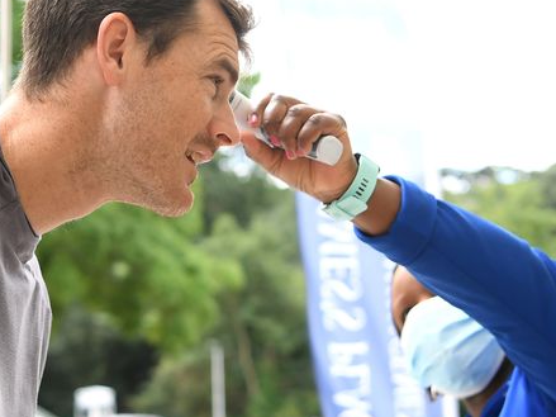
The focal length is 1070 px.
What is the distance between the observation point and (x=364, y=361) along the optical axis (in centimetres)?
660

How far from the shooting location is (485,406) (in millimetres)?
2509

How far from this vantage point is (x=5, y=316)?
1.48 meters

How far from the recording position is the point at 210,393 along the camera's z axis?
41684mm

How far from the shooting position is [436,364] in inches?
104

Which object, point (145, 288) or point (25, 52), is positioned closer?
point (25, 52)

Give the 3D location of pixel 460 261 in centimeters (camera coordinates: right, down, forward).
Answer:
(30, 9, 179)

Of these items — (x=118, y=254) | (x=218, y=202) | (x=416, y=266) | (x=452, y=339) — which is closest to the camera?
(x=416, y=266)

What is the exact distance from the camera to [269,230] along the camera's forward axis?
40.2 meters

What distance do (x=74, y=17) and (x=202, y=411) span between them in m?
41.1

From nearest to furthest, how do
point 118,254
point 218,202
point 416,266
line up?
point 416,266 < point 118,254 < point 218,202

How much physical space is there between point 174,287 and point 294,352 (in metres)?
28.8

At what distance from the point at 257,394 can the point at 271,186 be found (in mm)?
8179

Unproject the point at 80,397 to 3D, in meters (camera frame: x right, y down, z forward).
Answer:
(-1.61, 1.54, 8.65)

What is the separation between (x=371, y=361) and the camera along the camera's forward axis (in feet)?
21.7

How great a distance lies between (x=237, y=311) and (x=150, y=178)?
129 ft

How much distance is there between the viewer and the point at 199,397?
4172cm

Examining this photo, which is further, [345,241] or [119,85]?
[345,241]

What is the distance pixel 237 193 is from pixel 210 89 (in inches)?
1622

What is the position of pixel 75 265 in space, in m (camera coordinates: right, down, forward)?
(-2.52, 0.71, 13.16)

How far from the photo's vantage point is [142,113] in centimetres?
167

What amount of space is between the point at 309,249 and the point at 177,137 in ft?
16.4

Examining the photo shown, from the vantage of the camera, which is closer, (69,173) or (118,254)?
(69,173)
